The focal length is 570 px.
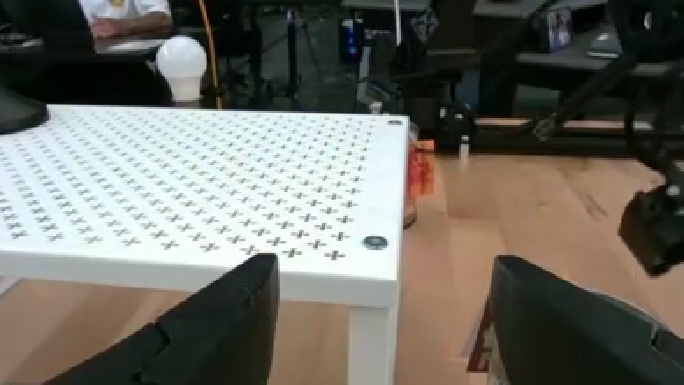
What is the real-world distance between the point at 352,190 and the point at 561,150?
21.57 inches

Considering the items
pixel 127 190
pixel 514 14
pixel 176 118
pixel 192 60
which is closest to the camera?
pixel 127 190

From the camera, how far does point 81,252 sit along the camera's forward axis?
21.6cm

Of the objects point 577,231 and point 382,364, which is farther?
point 577,231

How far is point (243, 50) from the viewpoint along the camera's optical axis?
11.873 ft

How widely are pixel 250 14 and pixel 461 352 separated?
343.4 centimetres

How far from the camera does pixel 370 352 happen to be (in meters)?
0.212

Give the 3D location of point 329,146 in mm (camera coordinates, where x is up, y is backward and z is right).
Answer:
(28, -341, -8)

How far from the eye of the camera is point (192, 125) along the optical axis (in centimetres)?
37.9

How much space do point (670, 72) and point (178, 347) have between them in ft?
1.255

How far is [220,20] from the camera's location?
3495 millimetres

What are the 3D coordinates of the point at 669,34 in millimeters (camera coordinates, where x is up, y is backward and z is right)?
(99, -354, 204)

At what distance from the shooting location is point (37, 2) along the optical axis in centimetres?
229.4

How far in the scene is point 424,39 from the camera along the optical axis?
26.75 inches

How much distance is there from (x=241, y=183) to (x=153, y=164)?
59mm

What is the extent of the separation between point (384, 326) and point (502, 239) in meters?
0.344

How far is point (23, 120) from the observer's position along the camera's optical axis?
1.210 feet

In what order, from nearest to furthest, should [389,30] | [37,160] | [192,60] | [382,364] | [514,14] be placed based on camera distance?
[382,364]
[37,160]
[192,60]
[514,14]
[389,30]

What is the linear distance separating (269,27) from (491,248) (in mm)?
3398

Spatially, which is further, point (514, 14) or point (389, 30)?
point (389, 30)

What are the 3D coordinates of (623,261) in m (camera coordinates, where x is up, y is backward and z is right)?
(-0.058, -0.488, 0.239)

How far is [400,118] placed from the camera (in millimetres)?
394
